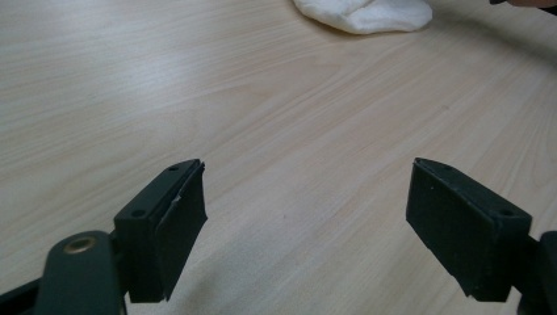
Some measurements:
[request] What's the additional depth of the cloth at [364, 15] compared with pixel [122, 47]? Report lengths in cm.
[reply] 7.3
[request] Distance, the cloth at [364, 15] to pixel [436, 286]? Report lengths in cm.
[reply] 26.0
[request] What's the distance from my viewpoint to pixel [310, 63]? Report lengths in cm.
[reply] 24.4
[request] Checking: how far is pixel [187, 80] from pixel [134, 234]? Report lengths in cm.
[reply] 16.4
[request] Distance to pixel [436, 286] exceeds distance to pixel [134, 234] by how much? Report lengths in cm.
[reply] 7.6
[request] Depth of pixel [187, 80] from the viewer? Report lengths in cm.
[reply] 20.6
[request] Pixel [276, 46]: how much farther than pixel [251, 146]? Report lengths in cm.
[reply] 7.5
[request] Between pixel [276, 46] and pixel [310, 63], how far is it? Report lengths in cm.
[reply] 3.6
